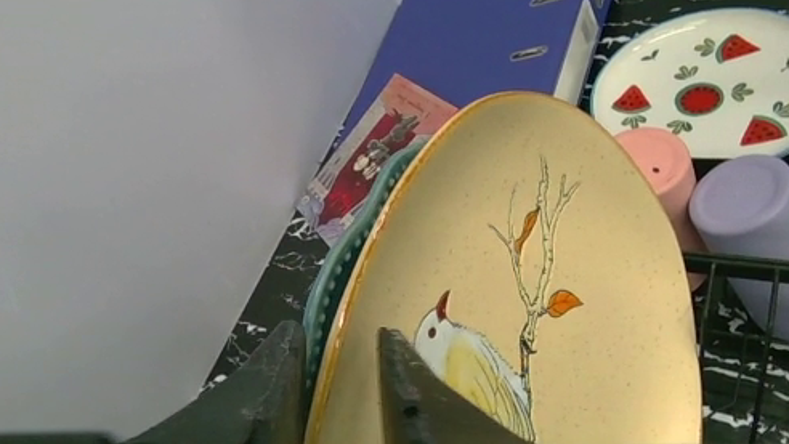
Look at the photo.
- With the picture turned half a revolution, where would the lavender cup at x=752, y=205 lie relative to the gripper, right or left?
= left
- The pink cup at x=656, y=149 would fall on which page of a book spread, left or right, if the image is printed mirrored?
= left
